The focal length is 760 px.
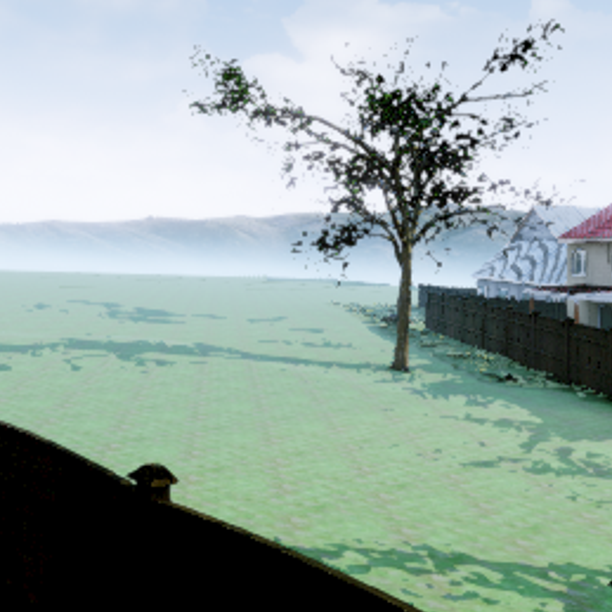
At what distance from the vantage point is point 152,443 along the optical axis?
1743 centimetres

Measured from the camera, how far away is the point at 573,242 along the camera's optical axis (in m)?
50.4

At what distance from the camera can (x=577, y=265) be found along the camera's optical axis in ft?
168

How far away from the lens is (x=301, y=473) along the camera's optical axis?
16479mm

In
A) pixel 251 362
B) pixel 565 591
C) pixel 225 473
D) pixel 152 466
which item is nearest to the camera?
pixel 152 466

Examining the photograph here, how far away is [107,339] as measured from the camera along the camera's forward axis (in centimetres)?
3501

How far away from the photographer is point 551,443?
22.1 metres

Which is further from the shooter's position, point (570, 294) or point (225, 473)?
point (570, 294)

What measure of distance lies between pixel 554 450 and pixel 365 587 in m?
17.0

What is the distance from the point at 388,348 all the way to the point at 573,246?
54.2 feet

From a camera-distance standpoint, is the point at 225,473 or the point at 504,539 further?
the point at 225,473

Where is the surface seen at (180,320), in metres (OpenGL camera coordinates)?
(-8.25, -0.84, -48.86)

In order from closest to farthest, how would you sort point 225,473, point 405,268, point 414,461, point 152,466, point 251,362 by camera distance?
point 152,466 < point 225,473 < point 414,461 < point 251,362 < point 405,268

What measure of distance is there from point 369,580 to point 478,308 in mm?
33627

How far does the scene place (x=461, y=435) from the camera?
21.8m

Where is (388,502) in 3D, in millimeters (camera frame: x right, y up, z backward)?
(1310, -3487, -15351)

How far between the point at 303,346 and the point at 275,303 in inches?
1204

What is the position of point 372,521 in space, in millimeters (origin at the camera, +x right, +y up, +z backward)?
(932, -3548, -14180)

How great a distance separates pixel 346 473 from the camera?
16894 mm

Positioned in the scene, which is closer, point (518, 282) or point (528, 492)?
point (528, 492)

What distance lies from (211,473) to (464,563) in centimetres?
505

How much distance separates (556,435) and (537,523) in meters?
8.24

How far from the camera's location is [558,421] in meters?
25.2
